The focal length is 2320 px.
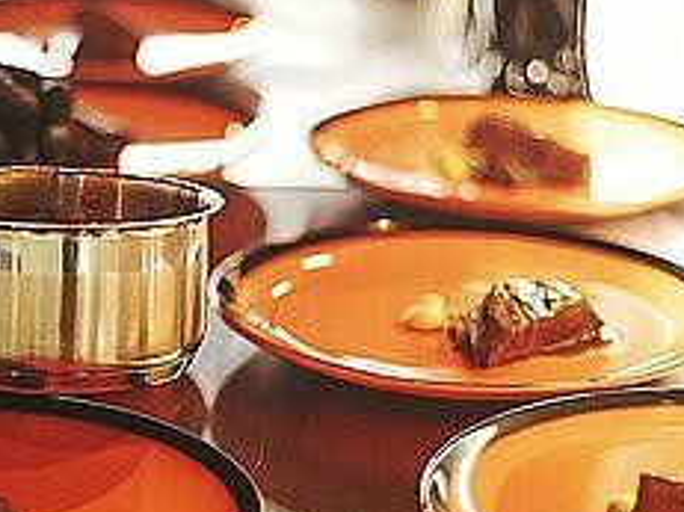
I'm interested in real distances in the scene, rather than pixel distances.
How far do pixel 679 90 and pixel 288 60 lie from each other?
0.38 metres

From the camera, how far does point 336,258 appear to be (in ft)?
5.03

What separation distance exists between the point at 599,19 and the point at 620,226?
0.82 meters

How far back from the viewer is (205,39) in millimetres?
2312

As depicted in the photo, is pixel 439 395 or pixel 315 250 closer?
pixel 439 395

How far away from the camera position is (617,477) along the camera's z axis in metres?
1.16

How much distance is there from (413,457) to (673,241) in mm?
482

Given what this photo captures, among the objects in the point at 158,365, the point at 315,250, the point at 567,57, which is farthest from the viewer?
the point at 567,57

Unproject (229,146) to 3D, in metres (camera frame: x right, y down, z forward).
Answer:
(-0.09, -0.09, 1.89)

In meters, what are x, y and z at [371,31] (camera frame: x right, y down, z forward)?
(0.03, -0.24, 2.45)

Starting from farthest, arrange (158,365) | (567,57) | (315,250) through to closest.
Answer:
(567,57) > (315,250) > (158,365)

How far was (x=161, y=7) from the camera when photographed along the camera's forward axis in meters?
2.42

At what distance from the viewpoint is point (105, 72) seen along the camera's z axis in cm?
212

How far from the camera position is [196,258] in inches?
45.7

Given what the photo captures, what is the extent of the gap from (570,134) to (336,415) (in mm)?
676

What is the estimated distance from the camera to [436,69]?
229cm

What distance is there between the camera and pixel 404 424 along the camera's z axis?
129 cm

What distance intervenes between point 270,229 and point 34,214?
429mm

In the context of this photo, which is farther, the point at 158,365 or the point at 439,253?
the point at 439,253

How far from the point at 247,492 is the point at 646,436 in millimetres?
238

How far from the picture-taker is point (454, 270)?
1544mm

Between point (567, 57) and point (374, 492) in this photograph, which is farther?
point (567, 57)

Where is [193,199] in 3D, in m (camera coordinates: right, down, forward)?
(-0.08, -0.03, 1.22)
